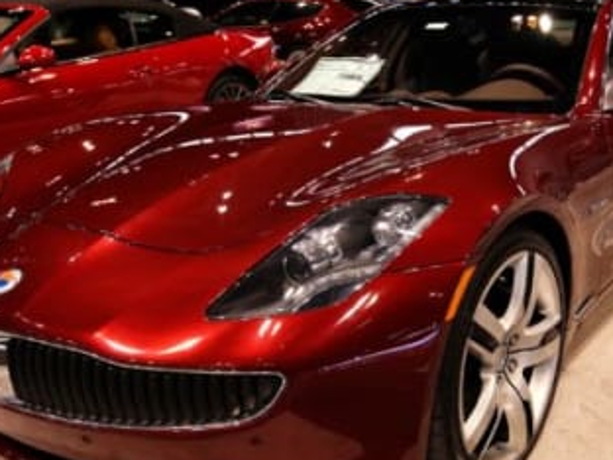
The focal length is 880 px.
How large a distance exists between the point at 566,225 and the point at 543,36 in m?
0.85

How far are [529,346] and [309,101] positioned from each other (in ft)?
3.65

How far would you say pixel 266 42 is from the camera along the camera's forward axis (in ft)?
20.4

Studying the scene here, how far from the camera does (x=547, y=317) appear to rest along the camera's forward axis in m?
2.08

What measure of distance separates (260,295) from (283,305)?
0.05 m

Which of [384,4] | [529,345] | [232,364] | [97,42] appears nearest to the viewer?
[232,364]

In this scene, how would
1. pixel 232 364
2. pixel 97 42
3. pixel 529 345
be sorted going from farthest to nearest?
pixel 97 42, pixel 529 345, pixel 232 364

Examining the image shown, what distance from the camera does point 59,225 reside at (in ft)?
6.45

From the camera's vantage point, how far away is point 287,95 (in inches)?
112

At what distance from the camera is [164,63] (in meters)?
5.41

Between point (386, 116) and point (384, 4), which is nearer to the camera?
point (386, 116)

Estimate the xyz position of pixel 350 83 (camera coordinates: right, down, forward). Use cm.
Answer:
(14, -46, 281)

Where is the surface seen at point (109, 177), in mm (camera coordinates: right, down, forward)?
(-462, -121, 2165)

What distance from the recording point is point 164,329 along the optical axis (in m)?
1.57

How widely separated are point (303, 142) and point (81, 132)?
2.63 feet

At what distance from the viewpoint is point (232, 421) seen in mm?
1536

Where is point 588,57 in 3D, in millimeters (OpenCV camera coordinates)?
(820, -501, 2502)

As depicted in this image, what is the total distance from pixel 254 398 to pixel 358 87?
147 centimetres

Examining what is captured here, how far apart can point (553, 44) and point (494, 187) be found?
0.97m

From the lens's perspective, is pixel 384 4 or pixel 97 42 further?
pixel 97 42

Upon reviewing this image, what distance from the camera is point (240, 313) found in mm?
1581

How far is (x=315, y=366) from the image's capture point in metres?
1.52
